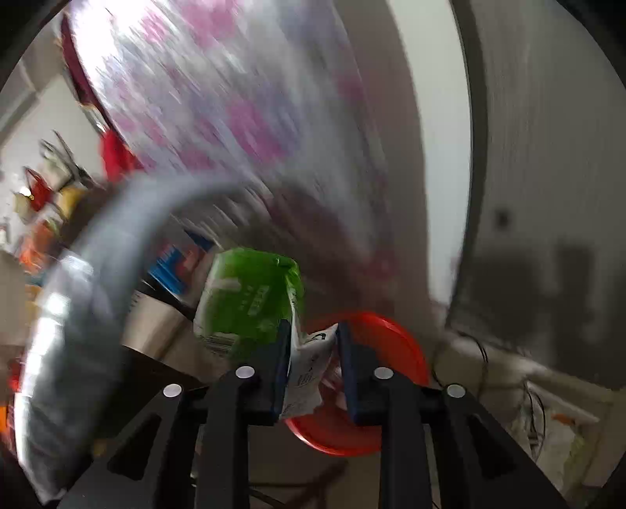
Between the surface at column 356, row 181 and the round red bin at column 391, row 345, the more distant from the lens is the round red bin at column 391, row 345.
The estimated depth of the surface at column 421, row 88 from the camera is 0.174 m.
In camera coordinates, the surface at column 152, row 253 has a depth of 0.174 m.
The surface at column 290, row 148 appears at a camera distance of 0.224 m.
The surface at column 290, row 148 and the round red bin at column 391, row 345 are 0.311 m apart.
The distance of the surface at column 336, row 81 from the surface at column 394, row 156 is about 0.141 m.
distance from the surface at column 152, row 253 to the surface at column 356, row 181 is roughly 0.203 m
